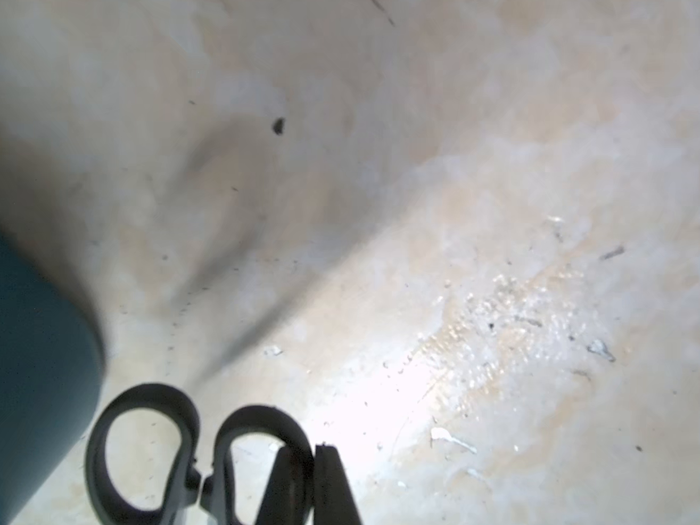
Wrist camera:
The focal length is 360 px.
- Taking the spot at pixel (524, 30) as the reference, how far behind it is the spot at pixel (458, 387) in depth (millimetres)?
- Close to 27 millimetres.
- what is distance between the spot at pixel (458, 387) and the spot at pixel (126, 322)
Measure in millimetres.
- That's roughly 134 millimetres.
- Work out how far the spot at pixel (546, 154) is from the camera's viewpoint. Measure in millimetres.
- Estimated at 129 millimetres.
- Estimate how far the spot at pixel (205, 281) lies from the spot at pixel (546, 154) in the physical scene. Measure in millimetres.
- approx 125 millimetres
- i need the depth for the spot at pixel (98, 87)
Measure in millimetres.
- Estimated at 114 millimetres.
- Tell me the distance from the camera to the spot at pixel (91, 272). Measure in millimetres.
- Looks like 127 millimetres.
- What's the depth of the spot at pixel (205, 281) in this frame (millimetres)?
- Approximately 131 millimetres.
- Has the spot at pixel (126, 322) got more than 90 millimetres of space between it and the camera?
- Yep.
